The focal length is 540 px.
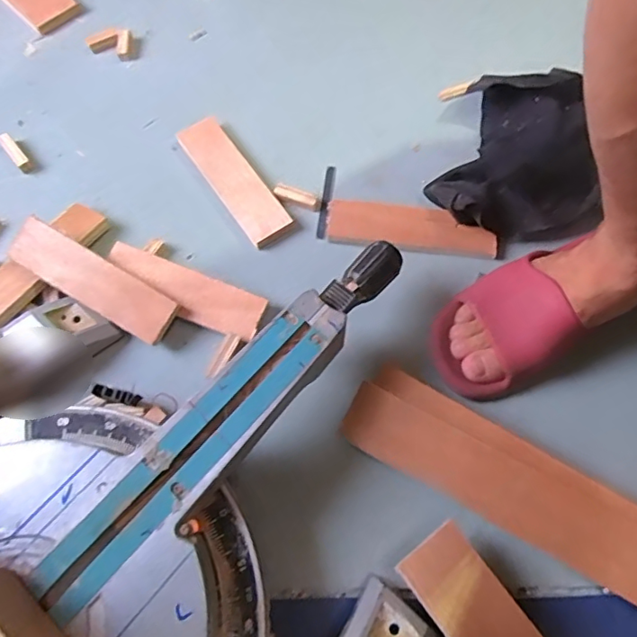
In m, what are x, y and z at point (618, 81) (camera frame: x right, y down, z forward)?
(0.146, -0.115, 0.261)

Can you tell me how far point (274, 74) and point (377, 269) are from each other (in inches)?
14.57

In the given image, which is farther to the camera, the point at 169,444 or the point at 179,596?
the point at 169,444

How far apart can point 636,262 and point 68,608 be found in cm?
51.4

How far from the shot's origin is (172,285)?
0.566 meters

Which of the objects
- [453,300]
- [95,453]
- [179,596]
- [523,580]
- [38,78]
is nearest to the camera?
[179,596]

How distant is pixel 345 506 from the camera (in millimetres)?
515

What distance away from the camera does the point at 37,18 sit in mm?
739

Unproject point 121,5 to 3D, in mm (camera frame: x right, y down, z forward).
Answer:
(-279, -443, 762)

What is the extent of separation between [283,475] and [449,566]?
0.566 feet

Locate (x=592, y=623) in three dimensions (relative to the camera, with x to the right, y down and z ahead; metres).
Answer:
(0.241, 0.269, 0.473)

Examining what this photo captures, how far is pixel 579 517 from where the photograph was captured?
0.467m

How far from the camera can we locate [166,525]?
0.407 metres

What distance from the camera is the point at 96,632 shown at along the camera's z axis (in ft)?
1.244

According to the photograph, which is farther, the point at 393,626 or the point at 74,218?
the point at 74,218

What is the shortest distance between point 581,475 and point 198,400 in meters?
0.343

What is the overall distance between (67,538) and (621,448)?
1.626ft

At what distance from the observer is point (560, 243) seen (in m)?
0.593

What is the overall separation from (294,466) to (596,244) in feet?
1.167

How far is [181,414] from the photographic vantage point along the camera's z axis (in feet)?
1.443

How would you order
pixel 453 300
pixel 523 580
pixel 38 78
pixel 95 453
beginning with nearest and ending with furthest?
pixel 95 453
pixel 523 580
pixel 453 300
pixel 38 78

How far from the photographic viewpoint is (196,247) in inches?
24.41
